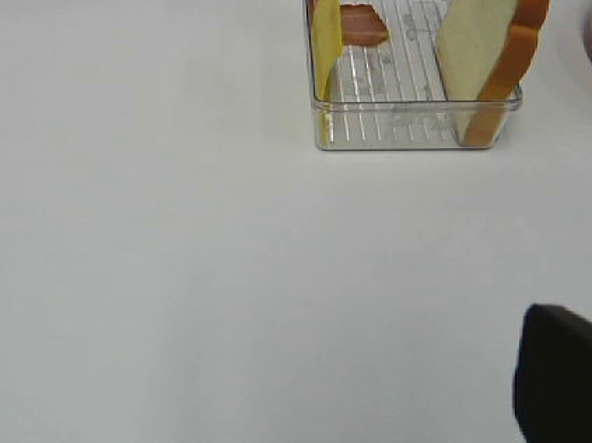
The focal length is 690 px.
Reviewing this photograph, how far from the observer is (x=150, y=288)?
40.4 centimetres

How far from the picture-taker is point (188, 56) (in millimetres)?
529

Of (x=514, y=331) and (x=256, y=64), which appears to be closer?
(x=514, y=331)

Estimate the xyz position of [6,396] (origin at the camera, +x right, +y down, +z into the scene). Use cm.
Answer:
(-15.2, 9.1, 36.0)

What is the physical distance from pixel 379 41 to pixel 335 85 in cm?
6.6

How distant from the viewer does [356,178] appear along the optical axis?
1.520ft

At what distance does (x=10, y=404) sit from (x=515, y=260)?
0.979ft

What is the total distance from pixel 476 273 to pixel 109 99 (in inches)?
11.06

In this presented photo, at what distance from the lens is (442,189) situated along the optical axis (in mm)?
461

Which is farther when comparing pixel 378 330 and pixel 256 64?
pixel 256 64

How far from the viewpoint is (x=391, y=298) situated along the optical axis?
0.410 m

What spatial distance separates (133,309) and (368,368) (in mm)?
135

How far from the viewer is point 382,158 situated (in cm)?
47.6

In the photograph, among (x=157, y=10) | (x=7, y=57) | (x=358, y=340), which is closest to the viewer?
(x=358, y=340)

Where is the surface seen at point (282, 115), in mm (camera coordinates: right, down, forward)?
(-10, -77, 496)

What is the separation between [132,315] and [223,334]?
0.054 metres

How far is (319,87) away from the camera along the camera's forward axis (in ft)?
1.517

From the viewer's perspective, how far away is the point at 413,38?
0.553 meters

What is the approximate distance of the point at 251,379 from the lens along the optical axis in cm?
37.5

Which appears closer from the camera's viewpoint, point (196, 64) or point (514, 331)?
point (514, 331)

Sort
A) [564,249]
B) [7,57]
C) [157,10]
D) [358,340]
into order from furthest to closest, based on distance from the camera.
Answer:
[157,10] → [7,57] → [564,249] → [358,340]

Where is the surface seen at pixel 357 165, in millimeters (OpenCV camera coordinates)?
(42, -38, 470)

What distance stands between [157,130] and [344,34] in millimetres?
174
